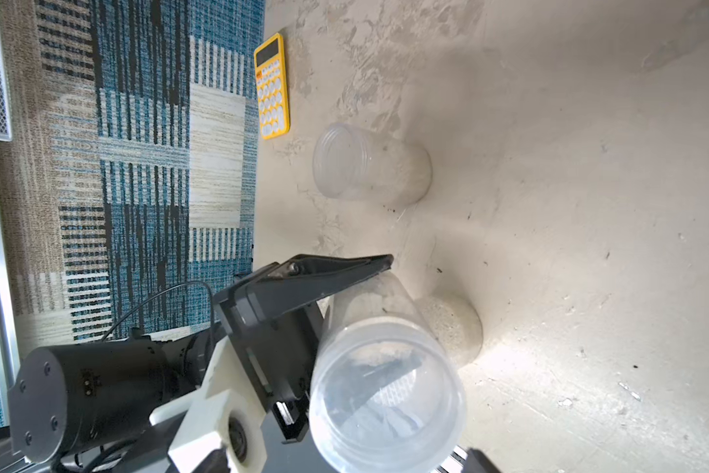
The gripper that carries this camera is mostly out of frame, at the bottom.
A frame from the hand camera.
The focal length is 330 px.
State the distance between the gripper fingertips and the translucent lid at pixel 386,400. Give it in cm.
2.9
